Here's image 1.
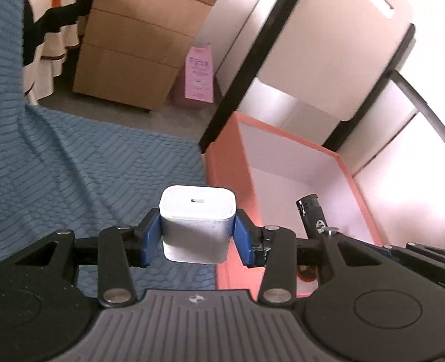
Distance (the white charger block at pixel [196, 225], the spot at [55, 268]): 8 cm.
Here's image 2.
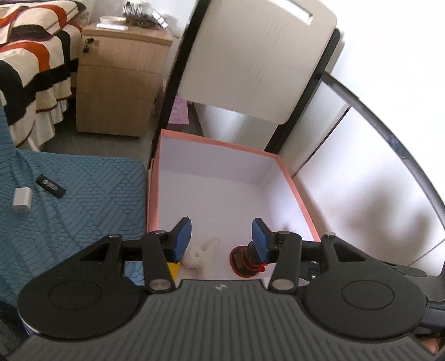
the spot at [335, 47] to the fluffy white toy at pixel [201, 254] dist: 56 cm.
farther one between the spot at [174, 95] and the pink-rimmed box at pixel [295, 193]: The pink-rimmed box at pixel [295, 193].
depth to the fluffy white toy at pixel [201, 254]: 34 cm.
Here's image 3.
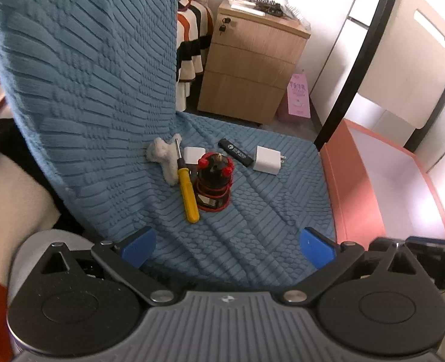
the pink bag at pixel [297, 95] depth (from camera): 124 cm.
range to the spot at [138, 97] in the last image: 31 cm.
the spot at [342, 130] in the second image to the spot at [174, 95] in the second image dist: 38 cm.
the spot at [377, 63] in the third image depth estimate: 38 cm.
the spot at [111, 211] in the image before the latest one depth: 36 cm.
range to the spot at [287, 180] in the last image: 45 cm.
